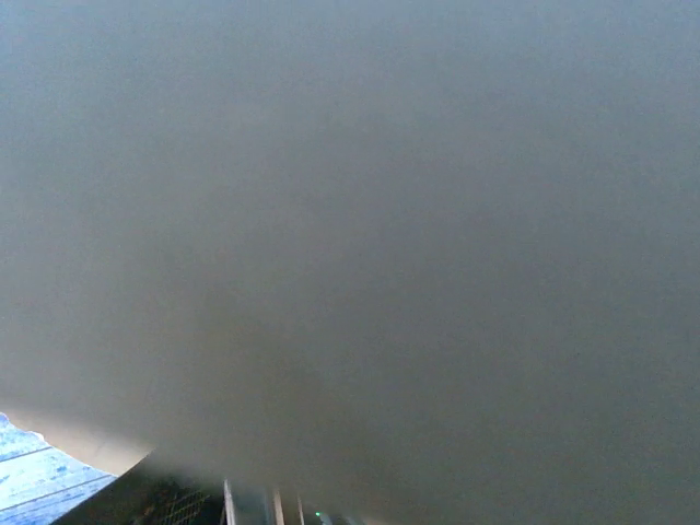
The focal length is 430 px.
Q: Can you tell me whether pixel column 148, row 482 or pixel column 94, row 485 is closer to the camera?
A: Pixel column 148, row 482
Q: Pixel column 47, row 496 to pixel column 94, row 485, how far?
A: 5.8 centimeters
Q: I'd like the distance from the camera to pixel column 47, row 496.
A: 60.8 centimeters
